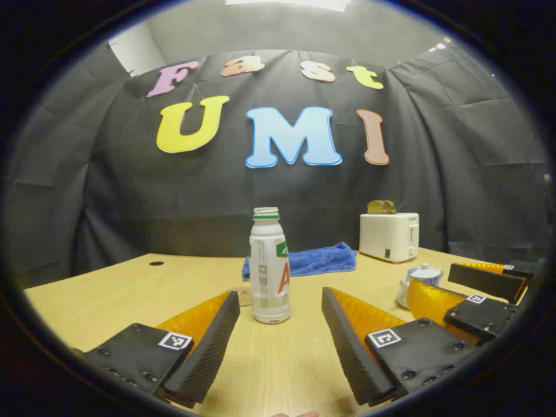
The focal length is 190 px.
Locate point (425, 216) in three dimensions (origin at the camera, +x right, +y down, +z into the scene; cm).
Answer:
(68.8, 3.8, 65.1)

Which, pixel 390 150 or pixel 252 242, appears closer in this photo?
pixel 252 242

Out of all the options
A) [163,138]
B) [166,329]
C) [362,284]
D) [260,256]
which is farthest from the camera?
[163,138]

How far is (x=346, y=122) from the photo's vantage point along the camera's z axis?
66.2cm

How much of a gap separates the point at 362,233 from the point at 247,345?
567mm

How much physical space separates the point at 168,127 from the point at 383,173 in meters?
0.964

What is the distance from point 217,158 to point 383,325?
69.9 cm

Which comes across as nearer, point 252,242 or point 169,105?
point 252,242

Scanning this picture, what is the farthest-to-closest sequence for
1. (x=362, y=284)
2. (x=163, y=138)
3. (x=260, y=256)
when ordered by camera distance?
(x=163, y=138)
(x=362, y=284)
(x=260, y=256)

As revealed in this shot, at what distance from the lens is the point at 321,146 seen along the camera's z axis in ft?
2.090

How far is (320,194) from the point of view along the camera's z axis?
2.129 feet

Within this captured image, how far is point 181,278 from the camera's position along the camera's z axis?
0.414m

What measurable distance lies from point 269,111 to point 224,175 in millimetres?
347

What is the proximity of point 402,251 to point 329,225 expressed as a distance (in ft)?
0.957

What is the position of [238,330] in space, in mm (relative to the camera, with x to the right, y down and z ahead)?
(-57, 202, 206)

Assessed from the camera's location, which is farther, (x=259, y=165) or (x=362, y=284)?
(x=259, y=165)

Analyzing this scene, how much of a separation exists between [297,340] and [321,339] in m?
0.032

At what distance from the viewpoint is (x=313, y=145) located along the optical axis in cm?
63.6

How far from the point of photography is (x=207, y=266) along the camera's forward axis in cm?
53.4

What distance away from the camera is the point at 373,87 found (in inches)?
27.03

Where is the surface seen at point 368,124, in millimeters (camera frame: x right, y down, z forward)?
(412, -434, 676)

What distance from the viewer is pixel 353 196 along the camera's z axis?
0.661 metres

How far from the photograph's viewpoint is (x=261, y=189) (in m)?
0.639
